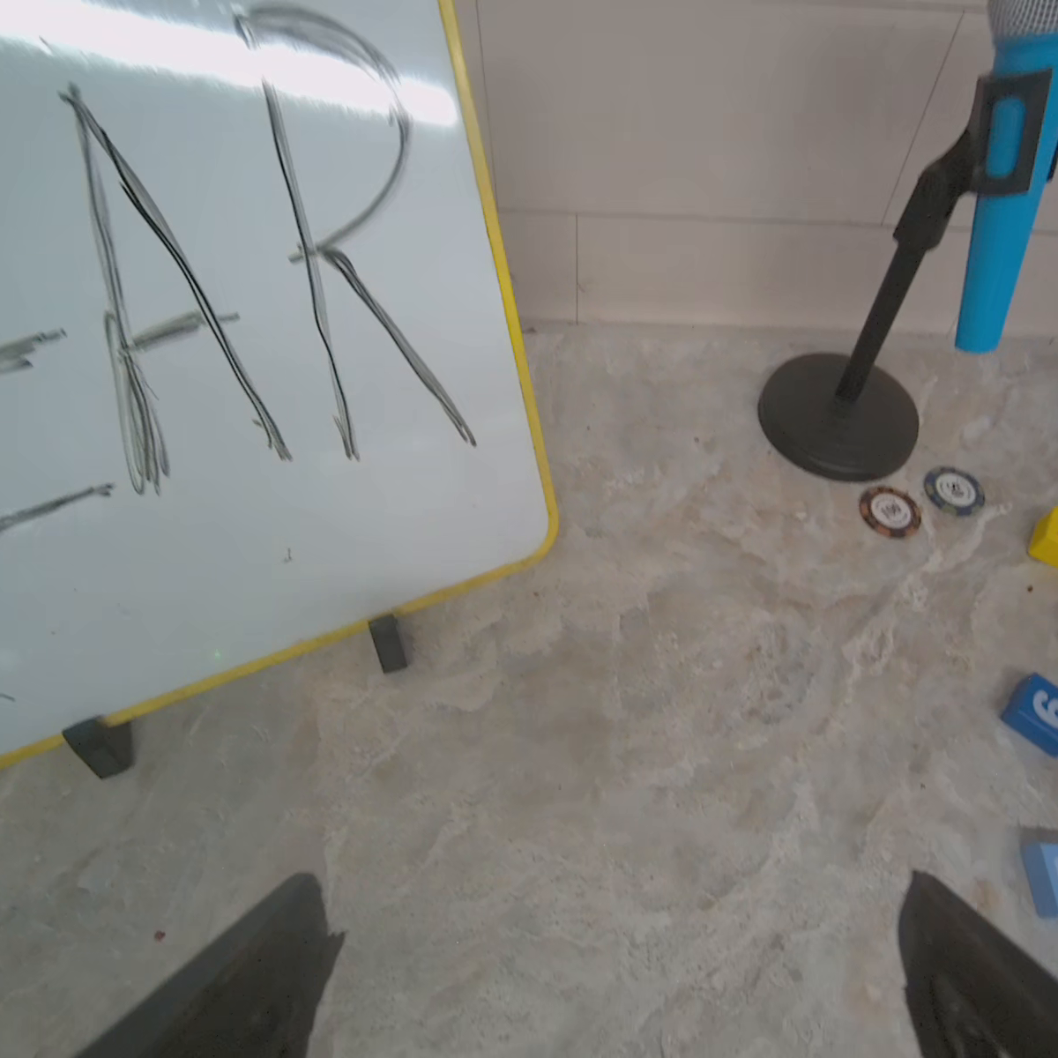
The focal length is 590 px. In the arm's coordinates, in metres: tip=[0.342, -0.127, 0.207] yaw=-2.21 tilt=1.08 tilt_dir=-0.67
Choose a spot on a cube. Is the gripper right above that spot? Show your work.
Cube: pixel (1046, 714)
Going straight down, the gripper lands at: (589, 961)
Error right in the picture ≈ 0.235 m
Error up in the picture ≈ 0.100 m
Picture right, in the arm's axes = (cos(yaw), sin(yaw)) = (cos(-2.21), sin(-2.21)) = (-0.597, -0.803)
Picture up, in the arm's axes = (-sin(yaw), cos(yaw)) = (0.803, -0.597)
Move = error right × picture right + error up × picture up = 0.235 × (-0.597, -0.803) + 0.100 × (0.803, -0.597) = (-0.060, -0.248) m
Target = tip + move = (0.342, -0.127) + (-0.060, -0.248) = (0.282, -0.375) m
Length of the move = √((-0.060)² + (-0.248)²) = 0.255 m
Lined up (within 0.02 m)? 0.255 ≥ 0.02, so no
